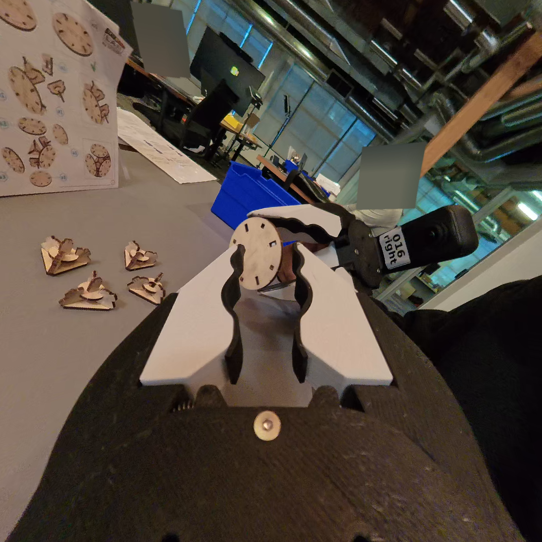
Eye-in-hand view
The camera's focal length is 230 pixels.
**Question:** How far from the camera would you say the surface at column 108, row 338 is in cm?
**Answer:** 16.2 centimeters

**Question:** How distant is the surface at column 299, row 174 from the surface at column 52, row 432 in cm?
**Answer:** 166.7 centimeters

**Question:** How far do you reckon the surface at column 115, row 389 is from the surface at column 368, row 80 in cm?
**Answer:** 545.2 centimeters

